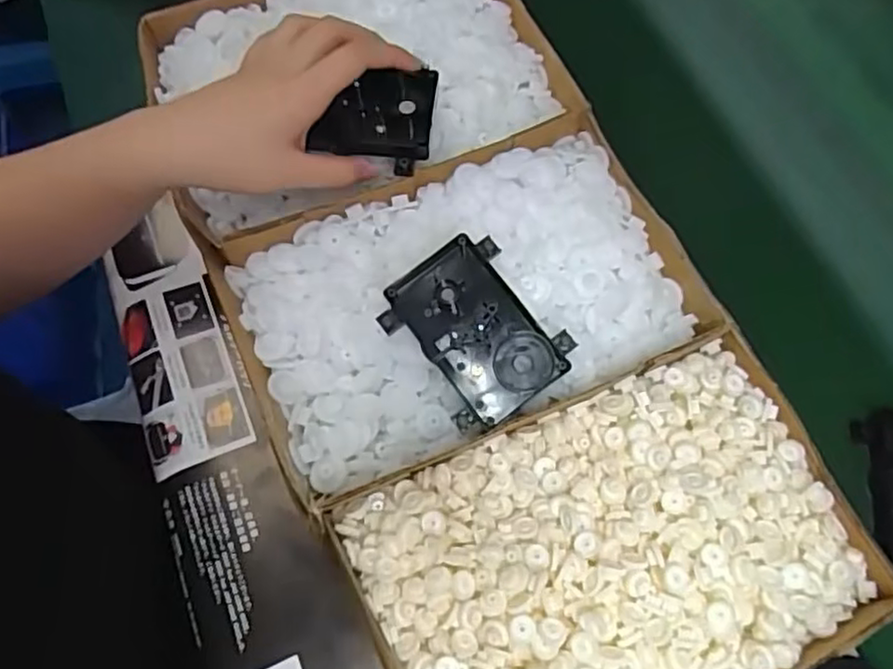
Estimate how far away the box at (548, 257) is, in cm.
42.4
